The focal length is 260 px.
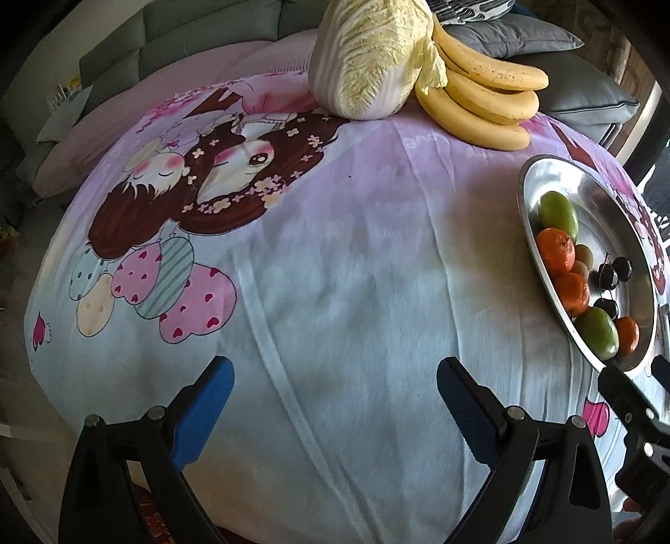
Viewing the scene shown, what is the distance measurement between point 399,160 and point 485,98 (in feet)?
0.436

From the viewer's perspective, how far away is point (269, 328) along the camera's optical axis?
0.157 m

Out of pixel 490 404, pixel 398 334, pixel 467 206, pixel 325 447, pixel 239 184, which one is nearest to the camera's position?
pixel 490 404

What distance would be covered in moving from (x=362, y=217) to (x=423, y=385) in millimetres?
124

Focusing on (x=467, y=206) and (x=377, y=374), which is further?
(x=467, y=206)

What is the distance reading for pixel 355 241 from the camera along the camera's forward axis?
0.586 ft

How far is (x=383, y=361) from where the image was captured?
145 millimetres

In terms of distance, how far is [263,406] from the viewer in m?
0.137

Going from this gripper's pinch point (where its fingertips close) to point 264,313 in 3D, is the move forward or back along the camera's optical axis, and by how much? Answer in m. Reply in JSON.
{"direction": "forward", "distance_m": 0.031}

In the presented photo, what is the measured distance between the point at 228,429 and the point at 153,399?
0.214 ft

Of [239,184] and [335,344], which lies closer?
[335,344]

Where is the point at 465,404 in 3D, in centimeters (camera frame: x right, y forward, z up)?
(5.0, 8.1, -4.4)

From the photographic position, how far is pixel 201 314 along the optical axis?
0.534 feet

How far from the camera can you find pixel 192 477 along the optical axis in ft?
0.382

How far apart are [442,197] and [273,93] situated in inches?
11.43

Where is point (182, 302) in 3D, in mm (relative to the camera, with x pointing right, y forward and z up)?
(-113, 167, -11)

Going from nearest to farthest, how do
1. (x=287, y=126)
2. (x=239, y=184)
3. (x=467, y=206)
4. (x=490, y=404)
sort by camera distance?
1. (x=490, y=404)
2. (x=467, y=206)
3. (x=239, y=184)
4. (x=287, y=126)

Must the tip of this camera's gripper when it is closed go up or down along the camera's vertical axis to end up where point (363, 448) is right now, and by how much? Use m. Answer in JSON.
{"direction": "down", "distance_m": 0.057}

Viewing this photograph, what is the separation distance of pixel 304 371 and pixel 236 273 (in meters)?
0.084

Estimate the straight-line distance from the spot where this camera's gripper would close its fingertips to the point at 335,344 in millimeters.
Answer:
20

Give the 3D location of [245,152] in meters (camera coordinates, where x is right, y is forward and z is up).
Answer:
(-0.092, 0.229, 0.141)

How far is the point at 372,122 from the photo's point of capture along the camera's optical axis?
0.235 metres

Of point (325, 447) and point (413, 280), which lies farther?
point (413, 280)

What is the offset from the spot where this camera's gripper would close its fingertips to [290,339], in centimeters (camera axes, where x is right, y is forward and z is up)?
(-2.6, 2.3, 0.3)

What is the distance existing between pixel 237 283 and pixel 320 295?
6.1 cm

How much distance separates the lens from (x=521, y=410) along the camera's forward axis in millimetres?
64

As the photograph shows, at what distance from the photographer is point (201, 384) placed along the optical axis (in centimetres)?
8.3
